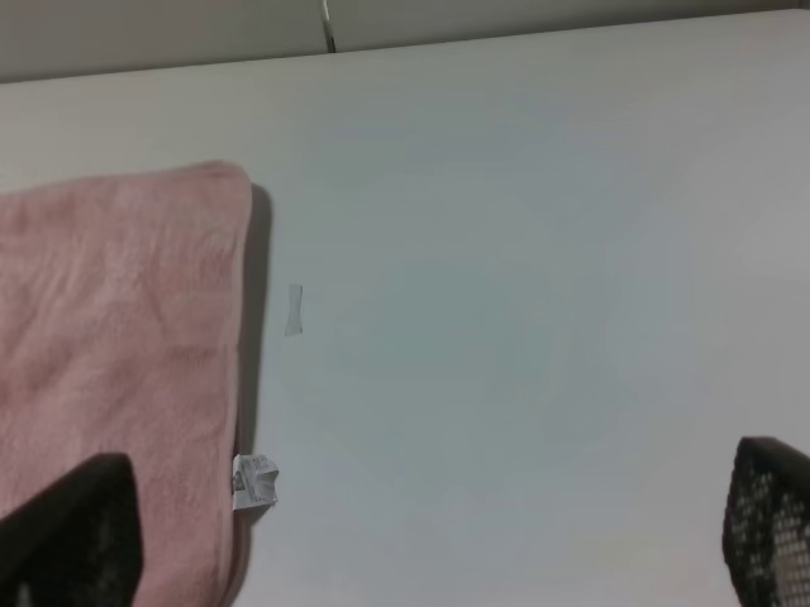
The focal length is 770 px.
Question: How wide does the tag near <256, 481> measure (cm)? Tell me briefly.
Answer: The span of the tag near <256, 481> from edge to edge is 2.2 cm.

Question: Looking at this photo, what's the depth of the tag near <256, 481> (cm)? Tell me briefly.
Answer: The estimated depth of the tag near <256, 481> from the camera is 40.0 cm.

